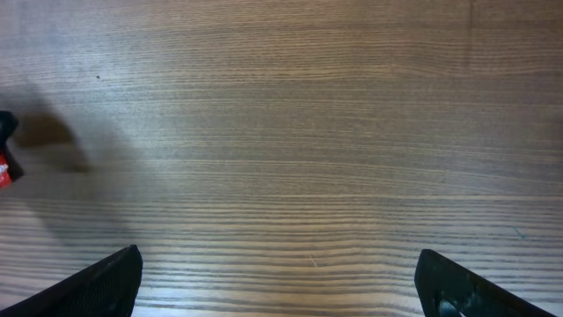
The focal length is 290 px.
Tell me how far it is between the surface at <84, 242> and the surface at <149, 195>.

About 9.6 cm

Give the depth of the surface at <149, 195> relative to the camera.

About 31.3 cm

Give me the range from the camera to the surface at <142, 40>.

About 31.1 cm

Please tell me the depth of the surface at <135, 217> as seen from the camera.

About 31.5 cm

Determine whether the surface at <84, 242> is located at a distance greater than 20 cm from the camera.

Yes

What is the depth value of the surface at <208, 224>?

About 30.8 cm

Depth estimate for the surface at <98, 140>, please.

About 31.7 cm

